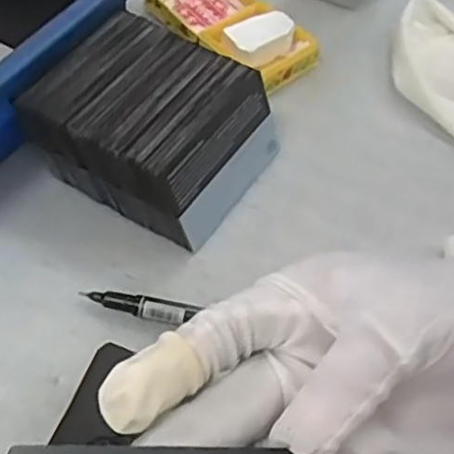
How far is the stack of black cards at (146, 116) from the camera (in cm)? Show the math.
Endpoints: (51, 68), (255, 181)
True span ≈ 12.0 cm
Span in the image = √((255 − 51)² + (181 − 68)²) = 233 px
Focal length ≈ 680 px
Depth = focal length × true span / span in the image = 680 × 12.0 / 233 = 35.0 cm
